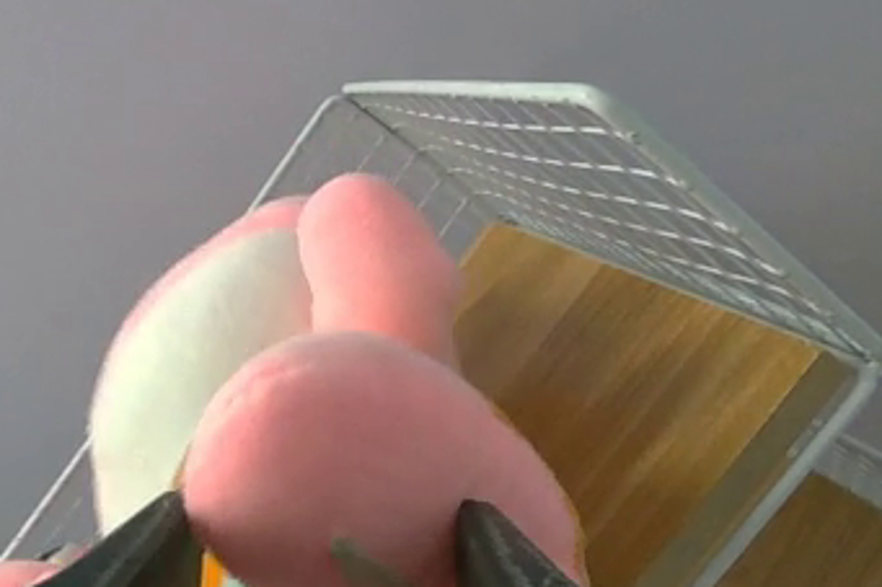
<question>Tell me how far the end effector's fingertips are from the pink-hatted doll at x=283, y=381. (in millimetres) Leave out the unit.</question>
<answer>21</answer>
